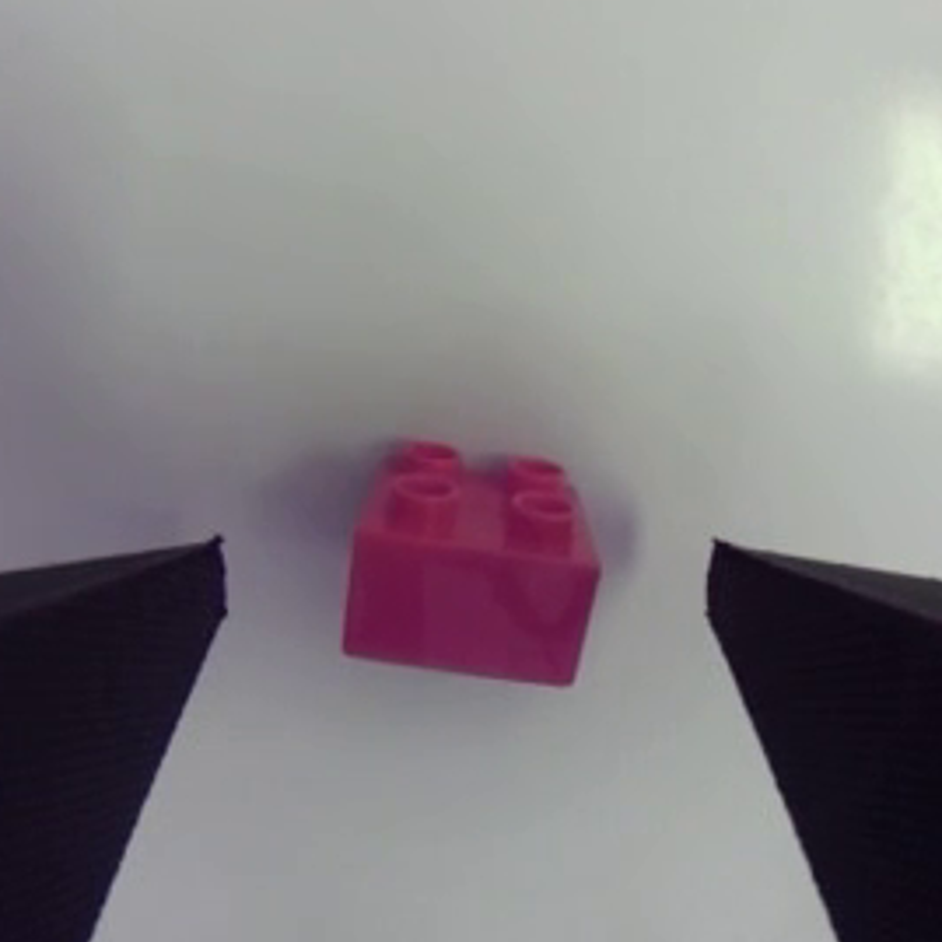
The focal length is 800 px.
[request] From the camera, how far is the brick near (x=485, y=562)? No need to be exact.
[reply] Approximately 4 in.
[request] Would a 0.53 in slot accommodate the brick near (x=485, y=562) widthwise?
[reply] No.
